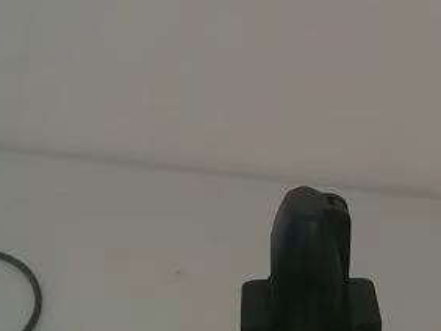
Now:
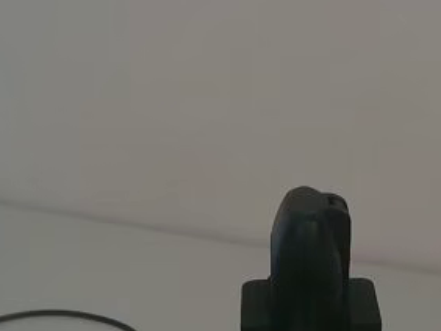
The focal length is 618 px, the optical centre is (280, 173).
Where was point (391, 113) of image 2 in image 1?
[295, 21]
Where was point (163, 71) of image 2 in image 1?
out of view
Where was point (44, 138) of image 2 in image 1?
out of view
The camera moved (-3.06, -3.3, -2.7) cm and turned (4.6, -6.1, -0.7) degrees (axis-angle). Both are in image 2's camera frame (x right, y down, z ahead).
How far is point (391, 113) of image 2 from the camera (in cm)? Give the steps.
Match in image 1: (295, 21)
Lens distortion: small
Without the rotation = (295, 21) rotated by (-4.6, 6.1, 0.7) degrees = (362, 72)
Parallax in y = 72 - 113 = -41 px
Pixels from centre = 72 - 173 = -101 px
Depth = (focal length * move down - pixels from centre * move ahead) / parallax = (618 * (-3.3) - (-101) * (-2.7)) / (-41) = (-2039.4 - 272.7) / (-41) = -2312.1 / (-41) = 56.4 cm
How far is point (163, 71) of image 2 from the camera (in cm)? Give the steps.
Match in image 1: out of view, so can't triangulate
Depth ~ 62.0 cm
